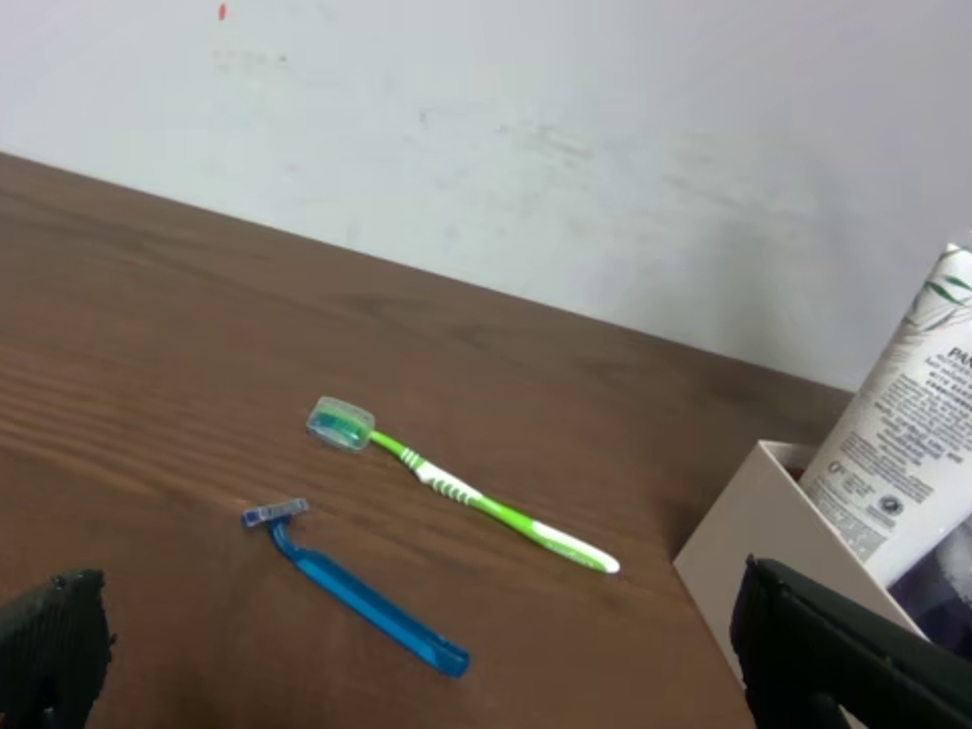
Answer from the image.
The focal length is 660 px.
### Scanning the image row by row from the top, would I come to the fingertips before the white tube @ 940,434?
no

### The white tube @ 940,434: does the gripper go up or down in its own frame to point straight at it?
down

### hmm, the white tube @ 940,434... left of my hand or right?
right

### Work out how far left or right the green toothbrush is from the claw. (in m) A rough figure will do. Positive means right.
-0.04

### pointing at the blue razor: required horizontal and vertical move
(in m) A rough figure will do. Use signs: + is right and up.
(+0.01, -0.15)

